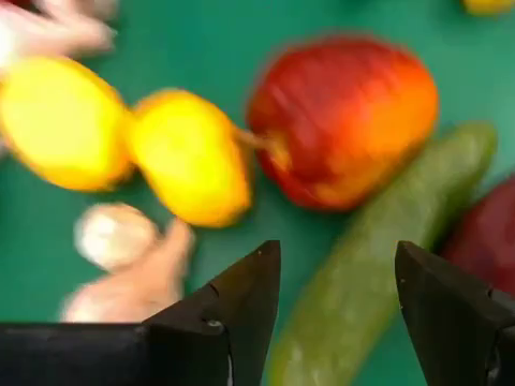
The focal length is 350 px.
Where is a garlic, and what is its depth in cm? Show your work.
Position in the image: (115, 232)
Edge pixels: (88, 259), (136, 210)
Size in pixels = sqrt((136 - 88)^2 + (259 - 210)^2) = 69 px
True size: about 2.9 cm
Depth = focal length * true size / size in pixels = 350 * 2.9 / 69 = 14.7 cm
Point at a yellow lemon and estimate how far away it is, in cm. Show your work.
Position in the image: (184, 148)
Edge pixels: (151, 185), (235, 130)
Size in pixels = sqrt((235 - 151)^2 + (185 - 130)^2) = 100 px
True size: about 4.4 cm
Depth = focal length * true size / size in pixels = 350 * 4.4 / 100 = 15.4 cm
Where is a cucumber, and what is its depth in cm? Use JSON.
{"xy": [346, 307], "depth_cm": 13.6}
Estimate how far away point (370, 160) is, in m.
0.142
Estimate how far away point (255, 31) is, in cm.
21.9
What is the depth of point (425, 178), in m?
0.153
